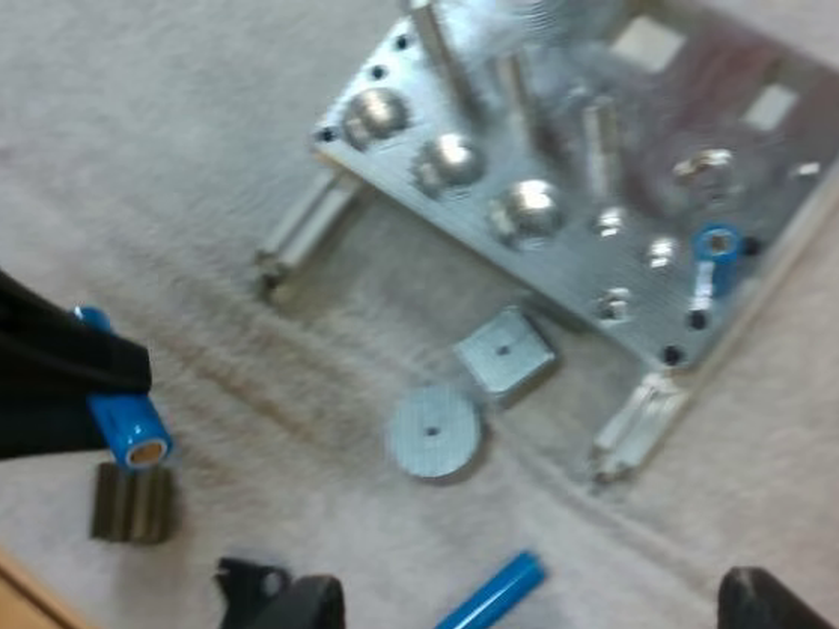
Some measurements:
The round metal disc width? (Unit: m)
0.049 meters

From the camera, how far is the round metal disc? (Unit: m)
0.478 meters

